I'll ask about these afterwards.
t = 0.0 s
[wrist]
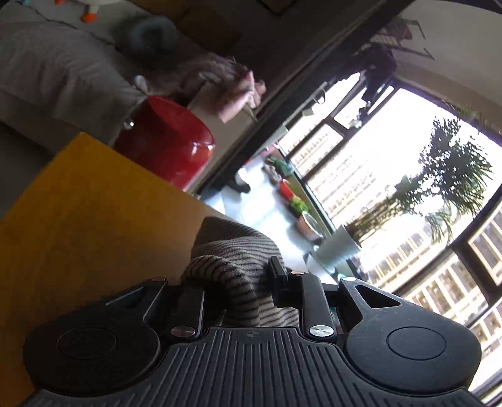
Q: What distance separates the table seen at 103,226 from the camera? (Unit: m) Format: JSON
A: {"value_m": 0.23}
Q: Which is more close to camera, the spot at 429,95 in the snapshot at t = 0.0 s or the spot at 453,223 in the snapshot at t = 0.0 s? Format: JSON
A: {"value": "spot at 453,223 in the snapshot at t = 0.0 s"}
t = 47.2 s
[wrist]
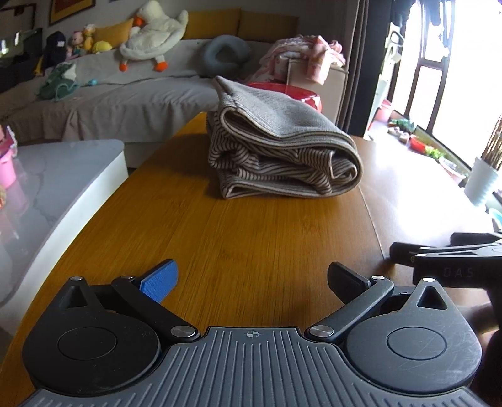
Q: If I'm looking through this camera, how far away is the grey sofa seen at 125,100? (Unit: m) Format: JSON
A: {"value_m": 0.93}
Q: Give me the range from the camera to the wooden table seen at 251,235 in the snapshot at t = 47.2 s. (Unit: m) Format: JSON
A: {"value_m": 0.20}
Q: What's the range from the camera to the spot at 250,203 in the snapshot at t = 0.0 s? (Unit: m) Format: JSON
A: {"value_m": 2.05}
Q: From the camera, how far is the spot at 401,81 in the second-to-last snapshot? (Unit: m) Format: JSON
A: {"value_m": 2.42}
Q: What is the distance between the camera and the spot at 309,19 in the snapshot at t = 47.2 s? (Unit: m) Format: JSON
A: {"value_m": 1.24}
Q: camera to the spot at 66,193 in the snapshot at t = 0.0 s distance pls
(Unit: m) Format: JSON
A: {"value_m": 0.21}
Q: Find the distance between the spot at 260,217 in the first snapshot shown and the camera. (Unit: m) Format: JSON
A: {"value_m": 2.00}
